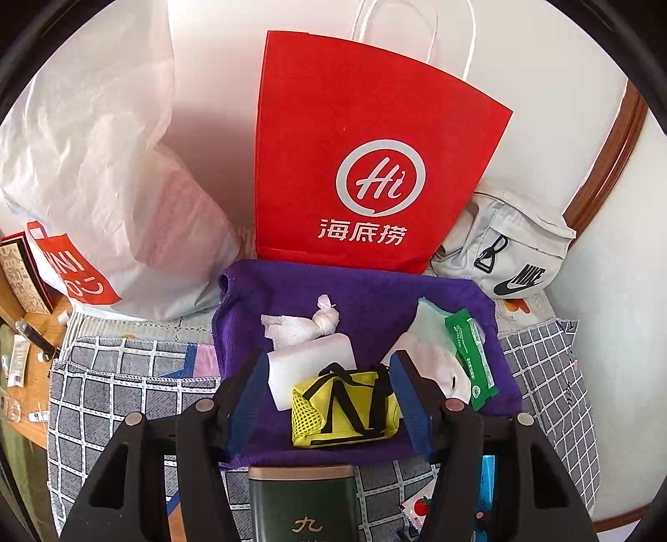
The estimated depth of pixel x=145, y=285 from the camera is 17.0 cm.
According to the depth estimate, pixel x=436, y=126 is 17.1 cm from the camera.
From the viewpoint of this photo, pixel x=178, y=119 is 21.4 cm away.
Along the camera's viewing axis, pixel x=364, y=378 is 21.3 cm out.
